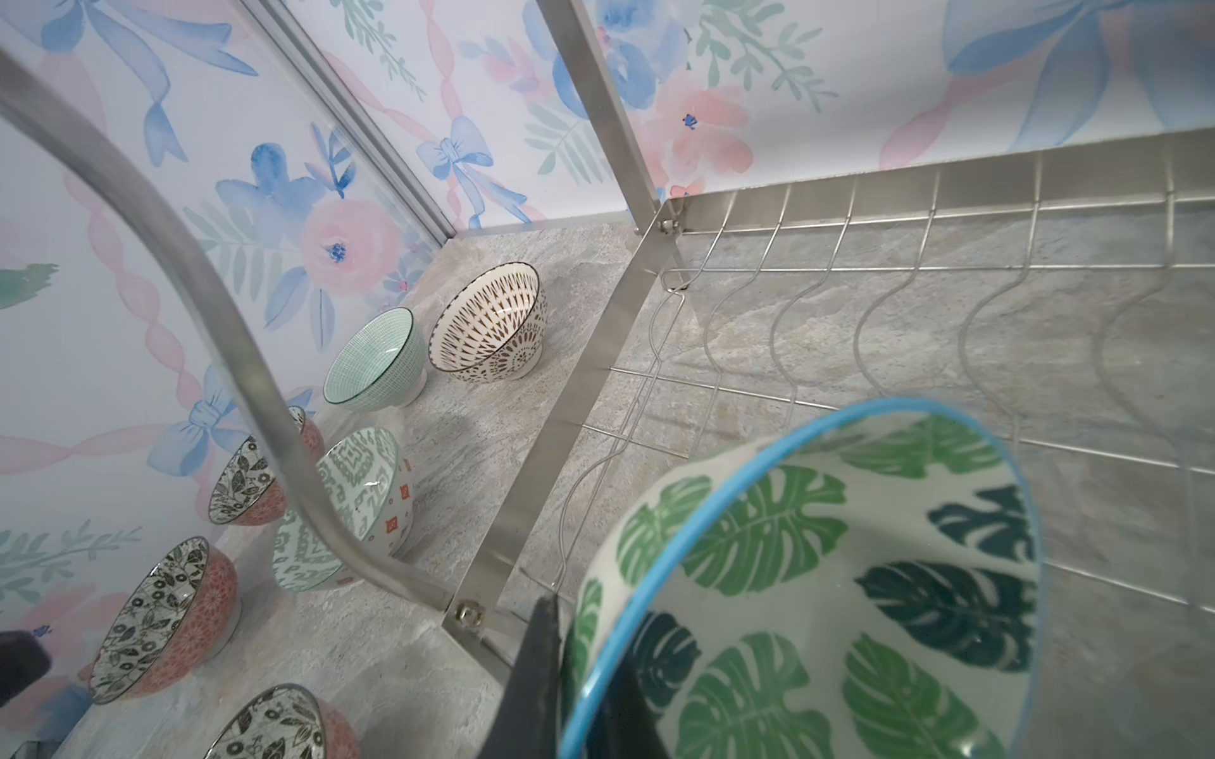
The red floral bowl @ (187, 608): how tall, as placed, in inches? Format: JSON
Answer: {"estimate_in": 2.2}
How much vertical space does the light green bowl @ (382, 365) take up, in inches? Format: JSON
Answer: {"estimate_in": 2.3}
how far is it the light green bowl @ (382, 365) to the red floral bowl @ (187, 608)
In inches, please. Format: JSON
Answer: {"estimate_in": 9.7}
